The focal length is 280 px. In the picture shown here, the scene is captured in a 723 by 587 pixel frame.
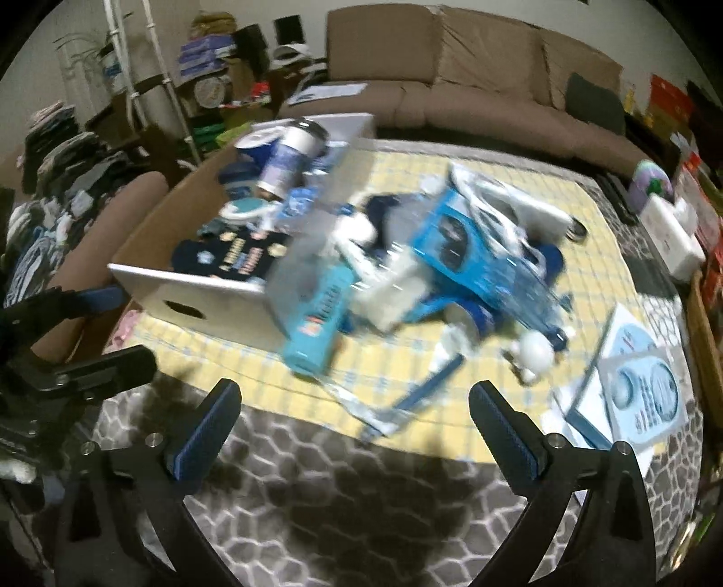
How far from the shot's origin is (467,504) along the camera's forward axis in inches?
6.82

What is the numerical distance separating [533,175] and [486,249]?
37.8 cm

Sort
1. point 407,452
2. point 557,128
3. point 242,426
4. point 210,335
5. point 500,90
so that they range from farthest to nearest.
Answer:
point 500,90, point 557,128, point 210,335, point 242,426, point 407,452

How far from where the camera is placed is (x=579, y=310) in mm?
266

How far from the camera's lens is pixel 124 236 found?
59.9 centimetres

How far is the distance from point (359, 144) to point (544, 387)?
1.277ft

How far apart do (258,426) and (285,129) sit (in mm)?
471

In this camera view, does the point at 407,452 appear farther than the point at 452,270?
No

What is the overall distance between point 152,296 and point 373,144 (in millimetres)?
429

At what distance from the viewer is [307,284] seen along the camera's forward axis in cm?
26.3

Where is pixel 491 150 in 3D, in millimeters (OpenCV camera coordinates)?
(523, -574, 864)

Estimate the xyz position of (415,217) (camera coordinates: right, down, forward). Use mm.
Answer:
(62, -84, 272)

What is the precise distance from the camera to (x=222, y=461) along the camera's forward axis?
212 millimetres

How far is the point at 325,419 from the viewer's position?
0.23 m

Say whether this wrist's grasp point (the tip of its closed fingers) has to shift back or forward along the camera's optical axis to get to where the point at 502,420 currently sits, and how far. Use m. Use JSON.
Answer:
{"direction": "back", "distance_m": 0.053}

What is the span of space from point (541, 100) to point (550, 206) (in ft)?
4.48

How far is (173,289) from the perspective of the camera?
0.22 meters

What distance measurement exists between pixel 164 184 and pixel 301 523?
98.8cm

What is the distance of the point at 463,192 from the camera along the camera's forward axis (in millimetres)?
289

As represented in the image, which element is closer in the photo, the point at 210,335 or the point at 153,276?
the point at 153,276

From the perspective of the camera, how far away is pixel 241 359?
0.900ft

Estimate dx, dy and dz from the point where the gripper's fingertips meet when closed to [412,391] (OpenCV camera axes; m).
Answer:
(0.050, 0.046, 0.106)

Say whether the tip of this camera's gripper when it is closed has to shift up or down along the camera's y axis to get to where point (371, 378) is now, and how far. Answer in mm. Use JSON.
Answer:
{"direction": "down", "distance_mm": 38}

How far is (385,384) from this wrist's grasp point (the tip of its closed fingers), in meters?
0.13

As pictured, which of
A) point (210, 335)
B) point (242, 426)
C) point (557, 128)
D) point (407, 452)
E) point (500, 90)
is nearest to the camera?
point (407, 452)

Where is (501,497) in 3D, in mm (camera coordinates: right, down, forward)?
(127, 171, 170)

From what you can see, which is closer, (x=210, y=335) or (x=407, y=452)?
(x=407, y=452)
